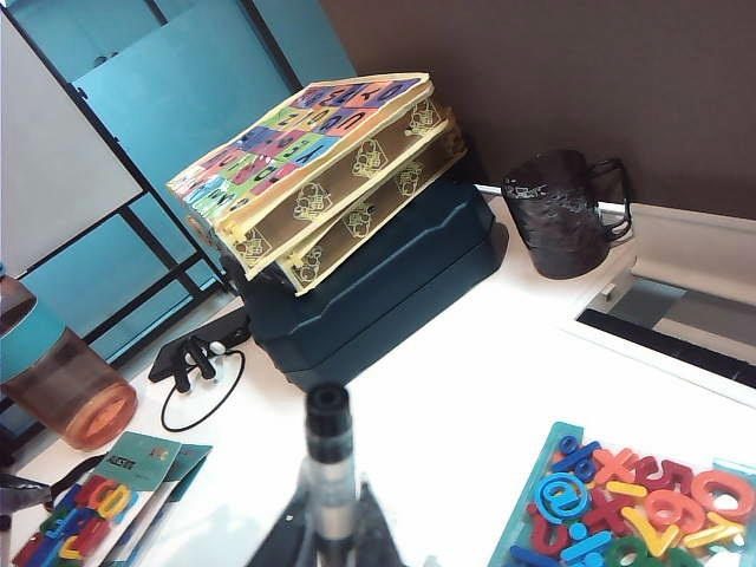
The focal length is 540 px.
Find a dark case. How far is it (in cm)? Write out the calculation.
Location: (444, 242)
Edge pixels: (258, 342), (504, 230)
Size in the image = sqrt((504 - 258)^2 + (342 - 230)^2) = 270 px
True size ≈ 28.8 cm
Depth = focal length * true size / size in the image = 540 * 28.8 / 270 = 57.6 cm
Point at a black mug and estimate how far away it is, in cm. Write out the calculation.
Location: (549, 194)
Edge pixels: (550, 151), (599, 264)
Size in the image = sqrt((599 - 550)^2 + (264 - 151)^2) = 123 px
True size ≈ 11.5 cm
Depth = focal length * true size / size in the image = 540 * 11.5 / 123 = 50.5 cm
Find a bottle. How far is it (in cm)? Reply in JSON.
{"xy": [53, 375], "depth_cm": 64.0}
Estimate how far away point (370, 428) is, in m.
0.487
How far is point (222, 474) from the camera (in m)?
0.536
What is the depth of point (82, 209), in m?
2.186
